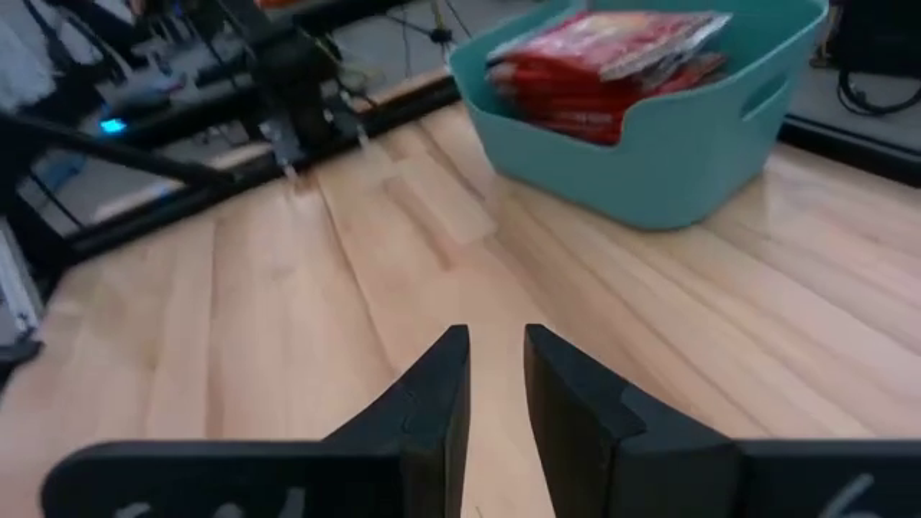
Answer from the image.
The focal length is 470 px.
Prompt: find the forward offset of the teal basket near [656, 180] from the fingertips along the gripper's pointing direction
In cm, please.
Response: 23

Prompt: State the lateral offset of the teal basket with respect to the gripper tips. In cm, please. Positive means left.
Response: -13

